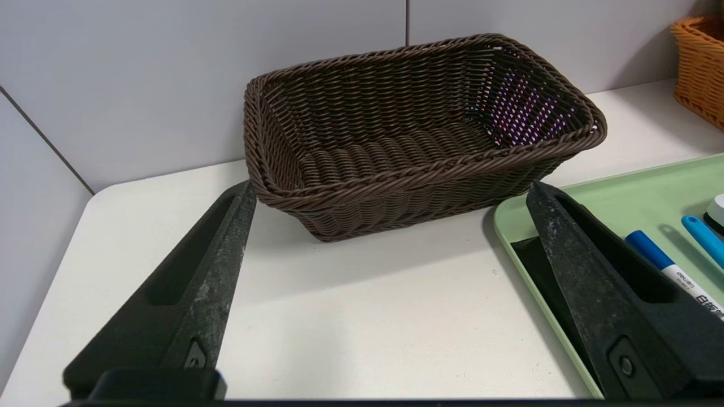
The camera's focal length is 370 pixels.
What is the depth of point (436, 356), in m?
0.276
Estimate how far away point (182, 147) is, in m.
0.434
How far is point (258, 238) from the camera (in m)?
0.371
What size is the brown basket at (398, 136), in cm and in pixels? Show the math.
Physical size ≈ 29.4 cm
Opposite edges: (248, 166), (586, 97)
Size in the image = √((586 - 248)² + (166 - 97)²) = 345 px
